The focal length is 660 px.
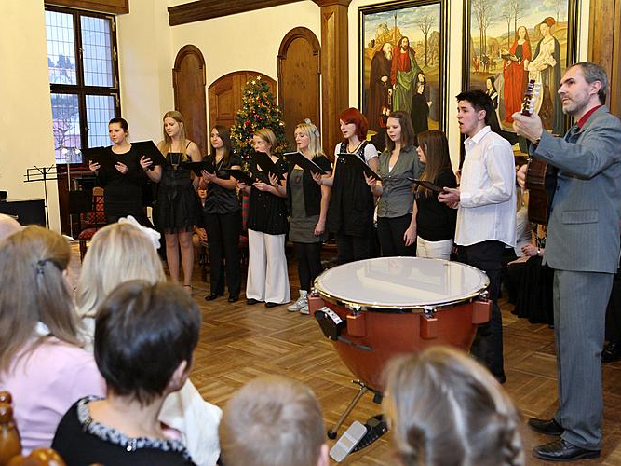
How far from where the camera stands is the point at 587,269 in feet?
9.36

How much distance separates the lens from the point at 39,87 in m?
9.33

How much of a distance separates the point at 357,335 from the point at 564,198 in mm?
1126

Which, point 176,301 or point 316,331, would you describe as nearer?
point 176,301

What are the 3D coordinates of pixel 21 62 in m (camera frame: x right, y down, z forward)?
(-4.00, -2.35, 9.15)

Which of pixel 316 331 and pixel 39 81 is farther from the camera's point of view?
pixel 39 81

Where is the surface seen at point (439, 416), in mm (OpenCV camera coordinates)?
(211, 299, 1067)

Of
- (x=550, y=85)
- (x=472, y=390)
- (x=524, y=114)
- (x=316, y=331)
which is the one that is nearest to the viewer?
(x=472, y=390)

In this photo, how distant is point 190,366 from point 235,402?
287 millimetres

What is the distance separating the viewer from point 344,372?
418 centimetres

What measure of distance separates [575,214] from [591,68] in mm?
654

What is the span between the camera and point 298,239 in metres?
5.71

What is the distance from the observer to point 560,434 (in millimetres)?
3228

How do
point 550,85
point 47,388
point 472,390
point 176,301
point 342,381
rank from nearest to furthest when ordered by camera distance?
point 472,390 → point 176,301 → point 47,388 → point 342,381 → point 550,85

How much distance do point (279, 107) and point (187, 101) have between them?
6.54 feet

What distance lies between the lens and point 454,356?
1148 mm

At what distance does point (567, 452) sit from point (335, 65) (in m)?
6.11

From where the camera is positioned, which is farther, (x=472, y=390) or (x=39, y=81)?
(x=39, y=81)

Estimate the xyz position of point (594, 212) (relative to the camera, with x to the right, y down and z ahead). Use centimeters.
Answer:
(125, -9, 286)

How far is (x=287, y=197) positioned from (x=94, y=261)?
3.81 m

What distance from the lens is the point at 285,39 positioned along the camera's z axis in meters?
8.84

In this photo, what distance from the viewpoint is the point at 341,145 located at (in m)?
5.56

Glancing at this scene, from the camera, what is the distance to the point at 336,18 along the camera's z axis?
8.05 meters
